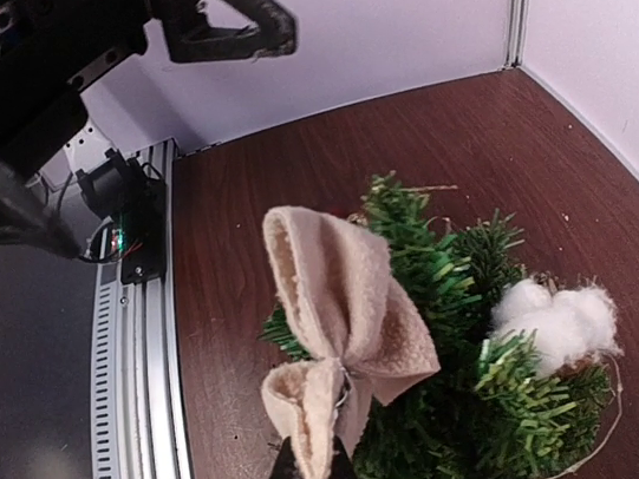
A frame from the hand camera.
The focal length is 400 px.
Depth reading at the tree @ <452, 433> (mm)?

151

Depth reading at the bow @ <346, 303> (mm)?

106

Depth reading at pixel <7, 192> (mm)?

70

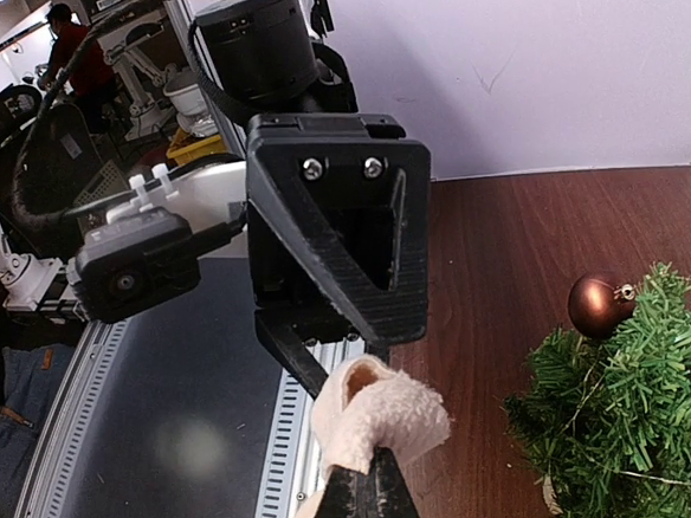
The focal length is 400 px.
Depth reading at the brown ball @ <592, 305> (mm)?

223

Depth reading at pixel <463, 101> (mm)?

661

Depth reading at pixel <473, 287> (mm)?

548

